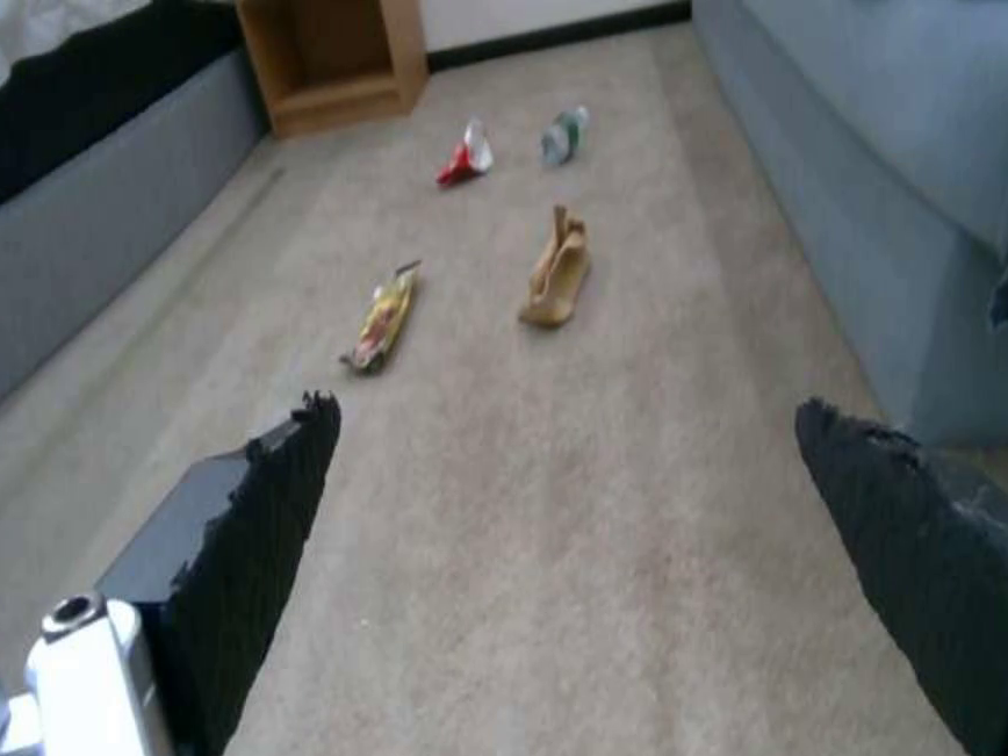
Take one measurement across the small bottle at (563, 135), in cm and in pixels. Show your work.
True size ≈ 14.0 cm
Edge pixels: (547, 164), (580, 106)
Apparent size = √((580 − 547)² + (164 − 106)²) = 67 px
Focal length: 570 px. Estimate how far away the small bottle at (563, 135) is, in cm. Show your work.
Distance = focal length × true size / apparent size = 570 × 14.0 / 67 = 119.1 cm
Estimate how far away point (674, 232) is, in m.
0.885
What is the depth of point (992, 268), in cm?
42.6
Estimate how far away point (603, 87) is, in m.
1.415
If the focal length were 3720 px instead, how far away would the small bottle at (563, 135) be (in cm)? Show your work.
Distance = focal length × true size / apparent size = 3720 × 14.0 / 67 = 777.3 cm
